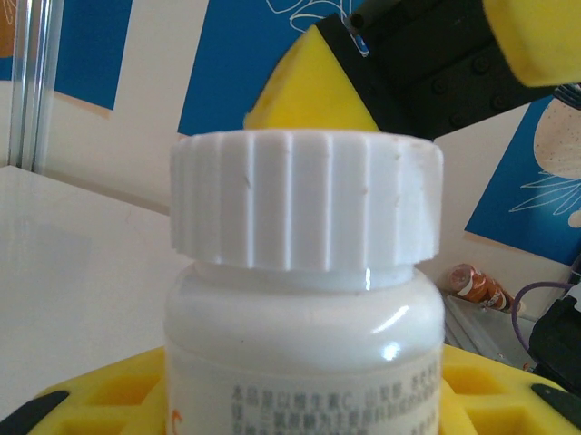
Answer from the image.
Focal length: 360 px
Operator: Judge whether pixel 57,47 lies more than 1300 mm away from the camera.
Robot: No
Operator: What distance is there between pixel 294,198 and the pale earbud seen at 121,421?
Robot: This photo doesn't show any pale earbud.
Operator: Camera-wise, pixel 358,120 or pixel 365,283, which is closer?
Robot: Pretty sure it's pixel 365,283.
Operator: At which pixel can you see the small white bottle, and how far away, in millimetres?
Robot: 304,344, 52 mm
